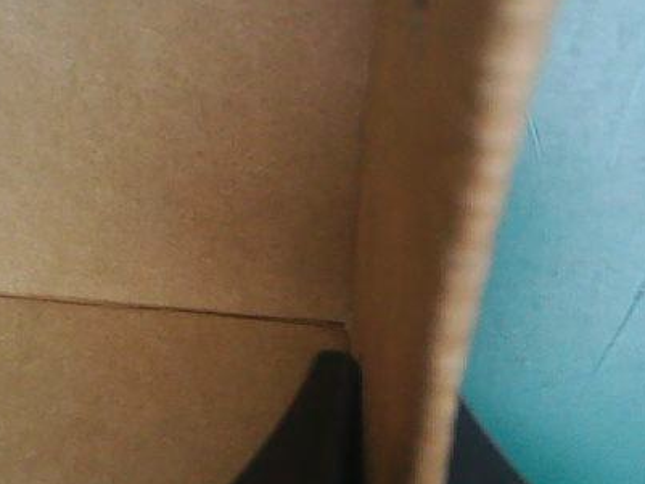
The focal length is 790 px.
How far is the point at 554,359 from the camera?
0.213m

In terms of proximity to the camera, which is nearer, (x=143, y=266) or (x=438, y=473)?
(x=438, y=473)

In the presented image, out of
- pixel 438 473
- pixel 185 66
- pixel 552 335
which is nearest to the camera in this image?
pixel 438 473

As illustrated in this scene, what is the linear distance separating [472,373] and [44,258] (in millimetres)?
114

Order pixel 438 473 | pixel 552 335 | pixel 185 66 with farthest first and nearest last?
pixel 552 335
pixel 185 66
pixel 438 473

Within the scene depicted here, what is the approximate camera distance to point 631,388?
21.3 centimetres

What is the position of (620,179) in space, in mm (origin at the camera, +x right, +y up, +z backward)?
(77, 16, -202)

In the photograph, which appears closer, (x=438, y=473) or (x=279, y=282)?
(x=438, y=473)

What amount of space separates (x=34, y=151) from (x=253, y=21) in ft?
0.195

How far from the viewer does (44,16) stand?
17.5 cm

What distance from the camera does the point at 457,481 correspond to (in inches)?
3.36

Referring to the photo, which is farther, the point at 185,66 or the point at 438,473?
the point at 185,66

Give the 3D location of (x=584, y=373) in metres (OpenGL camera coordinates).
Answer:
(0.071, -0.036, -0.213)

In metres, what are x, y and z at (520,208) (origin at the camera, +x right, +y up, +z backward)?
(0.052, 0.009, -0.206)

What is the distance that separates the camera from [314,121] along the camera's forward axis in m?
0.178

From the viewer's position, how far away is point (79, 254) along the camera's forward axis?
0.641 ft

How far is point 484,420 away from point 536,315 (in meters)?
0.033

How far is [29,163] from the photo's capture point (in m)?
0.188

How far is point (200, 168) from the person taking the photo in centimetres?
18.5

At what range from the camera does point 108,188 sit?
0.188 meters

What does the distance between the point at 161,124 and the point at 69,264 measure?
4.3 centimetres

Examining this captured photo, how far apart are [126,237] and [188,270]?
17 mm

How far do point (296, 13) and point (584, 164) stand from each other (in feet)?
0.280
